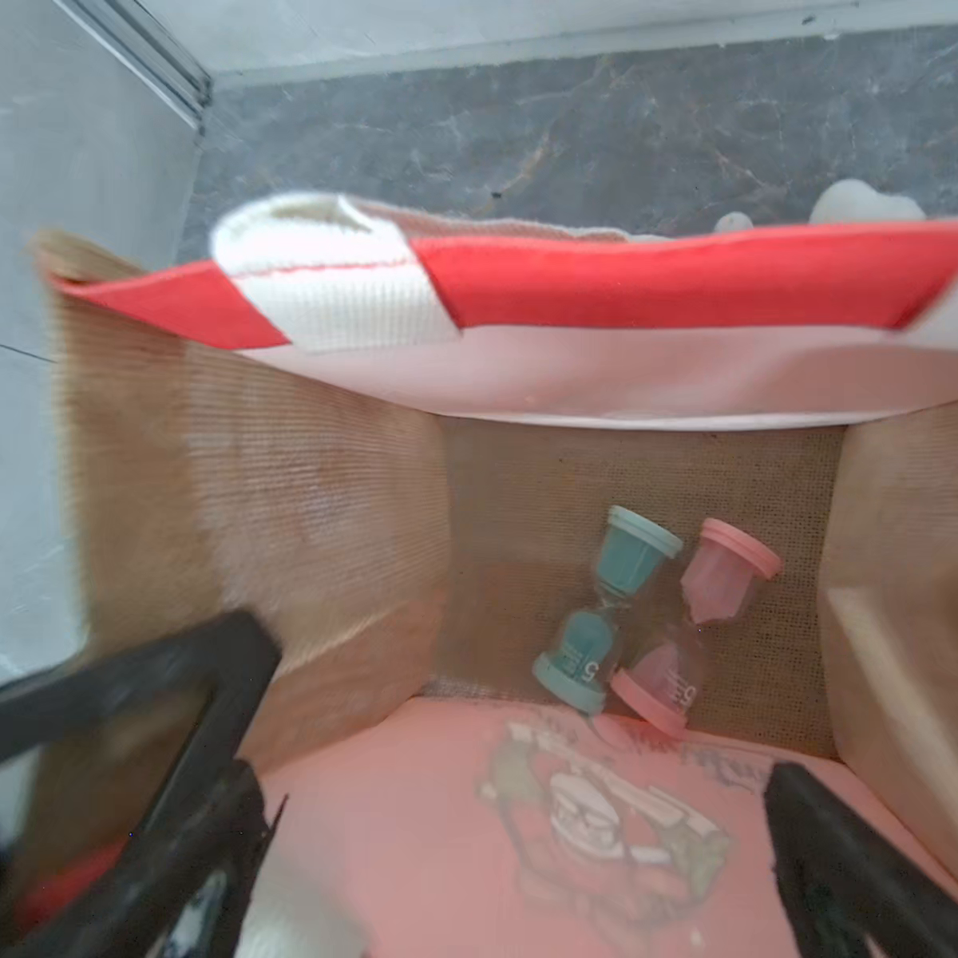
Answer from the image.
the pink hourglass seen at [695, 621] along-axis offset from the jaw tips: 18 cm
the green hourglass seen at [604, 613] approach depth from fingertips: 19 cm
the green hourglass seen at [604, 613] horizontal side vs hand: right
